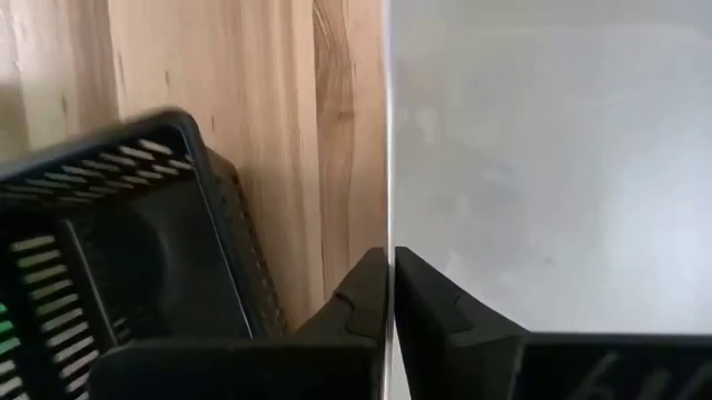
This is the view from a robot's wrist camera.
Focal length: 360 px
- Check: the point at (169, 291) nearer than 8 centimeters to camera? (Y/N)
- N.
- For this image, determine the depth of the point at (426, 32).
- That's 14 centimeters.
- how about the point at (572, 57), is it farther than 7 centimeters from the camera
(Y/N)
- Y.
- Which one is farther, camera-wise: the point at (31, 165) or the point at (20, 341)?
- My answer is the point at (20, 341).
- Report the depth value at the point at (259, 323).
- That's 11 centimeters.
